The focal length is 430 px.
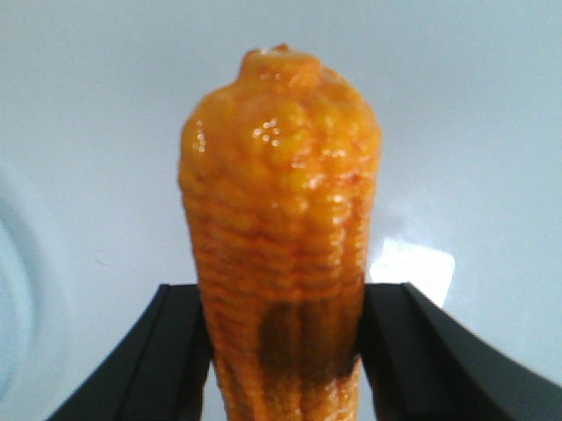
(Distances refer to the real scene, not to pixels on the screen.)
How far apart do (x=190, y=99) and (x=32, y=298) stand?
5.54 inches

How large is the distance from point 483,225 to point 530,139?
0.040m

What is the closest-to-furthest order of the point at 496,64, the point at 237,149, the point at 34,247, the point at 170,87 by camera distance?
the point at 237,149 → the point at 496,64 → the point at 170,87 → the point at 34,247

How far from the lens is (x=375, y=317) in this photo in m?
0.099

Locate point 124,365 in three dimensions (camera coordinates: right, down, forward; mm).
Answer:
(-29, 31, 83)

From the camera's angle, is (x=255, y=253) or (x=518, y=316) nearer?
(x=255, y=253)

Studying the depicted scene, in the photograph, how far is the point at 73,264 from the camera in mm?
225

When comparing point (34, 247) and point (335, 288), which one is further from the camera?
point (34, 247)

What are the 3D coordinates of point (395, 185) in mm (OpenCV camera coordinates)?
(52, -7, 190)

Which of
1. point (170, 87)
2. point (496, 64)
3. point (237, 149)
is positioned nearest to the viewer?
point (237, 149)

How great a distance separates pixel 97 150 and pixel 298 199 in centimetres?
15.6

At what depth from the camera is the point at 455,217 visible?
0.623 ft

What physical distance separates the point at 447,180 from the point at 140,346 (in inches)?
5.74

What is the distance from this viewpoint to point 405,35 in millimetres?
174

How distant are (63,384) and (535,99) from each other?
27.5cm

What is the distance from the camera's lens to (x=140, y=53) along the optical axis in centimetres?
19.2

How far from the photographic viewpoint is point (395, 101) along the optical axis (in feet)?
0.595

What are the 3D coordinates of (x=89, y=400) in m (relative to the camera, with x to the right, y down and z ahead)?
(-0.032, 0.034, 0.075)

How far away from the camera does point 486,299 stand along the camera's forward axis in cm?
19.7

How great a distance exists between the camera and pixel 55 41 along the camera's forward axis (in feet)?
0.643

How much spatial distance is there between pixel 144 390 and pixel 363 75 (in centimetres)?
14.7

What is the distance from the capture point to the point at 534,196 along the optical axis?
0.183 m

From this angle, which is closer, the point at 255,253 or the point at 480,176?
the point at 255,253
